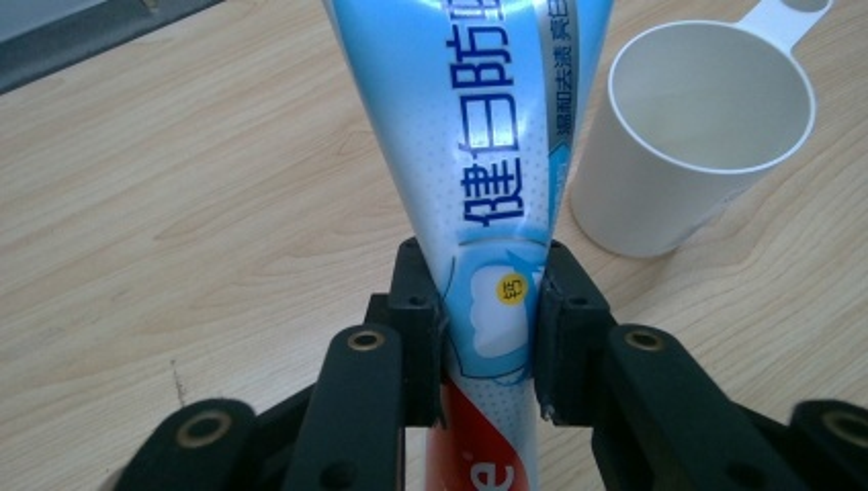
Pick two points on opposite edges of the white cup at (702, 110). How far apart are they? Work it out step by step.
True span ≈ 7.6 cm
Opposite edges: (641, 34), (759, 180)
Span in the image = √((759 - 641)² + (180 - 34)²) = 188 px
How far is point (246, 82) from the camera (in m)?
0.322
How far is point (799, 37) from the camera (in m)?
0.179
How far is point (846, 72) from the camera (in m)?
0.288
